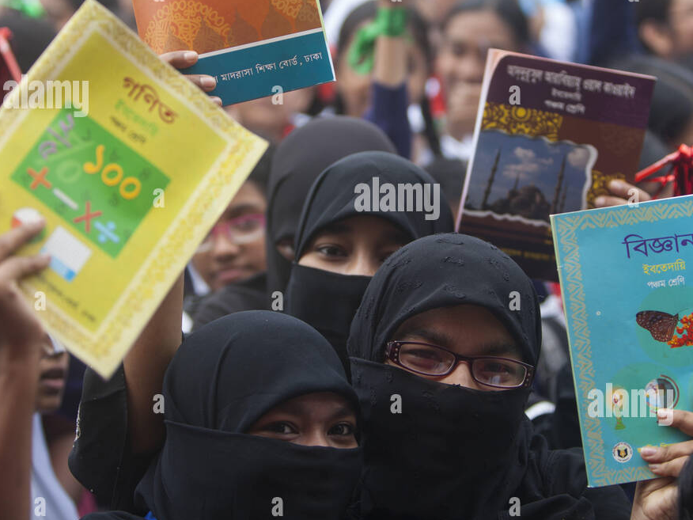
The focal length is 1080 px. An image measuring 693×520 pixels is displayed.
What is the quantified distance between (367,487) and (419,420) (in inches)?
7.0

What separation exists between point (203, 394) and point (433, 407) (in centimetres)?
45

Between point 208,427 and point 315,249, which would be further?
point 315,249

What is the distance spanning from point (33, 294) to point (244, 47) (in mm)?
837

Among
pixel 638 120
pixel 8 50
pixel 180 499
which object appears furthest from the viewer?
pixel 8 50

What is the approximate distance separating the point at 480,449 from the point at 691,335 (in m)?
0.48

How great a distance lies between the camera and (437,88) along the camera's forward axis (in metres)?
6.12

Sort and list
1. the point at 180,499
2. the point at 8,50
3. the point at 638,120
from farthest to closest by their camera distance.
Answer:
the point at 8,50 → the point at 638,120 → the point at 180,499

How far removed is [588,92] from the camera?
8.90 ft

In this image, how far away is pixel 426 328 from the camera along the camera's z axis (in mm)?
2182

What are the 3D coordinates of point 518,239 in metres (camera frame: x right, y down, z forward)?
(0.44, -0.05, 2.75)

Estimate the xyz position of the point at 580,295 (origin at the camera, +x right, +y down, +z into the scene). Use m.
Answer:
(0.46, 0.07, 2.12)

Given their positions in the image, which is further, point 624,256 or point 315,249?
point 315,249

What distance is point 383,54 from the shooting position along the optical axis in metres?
3.83

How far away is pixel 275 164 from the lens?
331 centimetres

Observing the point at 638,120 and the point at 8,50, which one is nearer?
the point at 638,120

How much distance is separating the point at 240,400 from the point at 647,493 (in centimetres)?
83

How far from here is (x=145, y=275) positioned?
168 centimetres

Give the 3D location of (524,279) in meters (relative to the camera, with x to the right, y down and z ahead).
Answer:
(0.38, 0.04, 2.29)

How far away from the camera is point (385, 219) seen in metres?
2.66

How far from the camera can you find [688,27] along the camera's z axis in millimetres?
5733

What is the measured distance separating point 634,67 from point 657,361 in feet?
8.04

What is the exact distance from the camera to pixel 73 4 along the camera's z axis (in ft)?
19.2
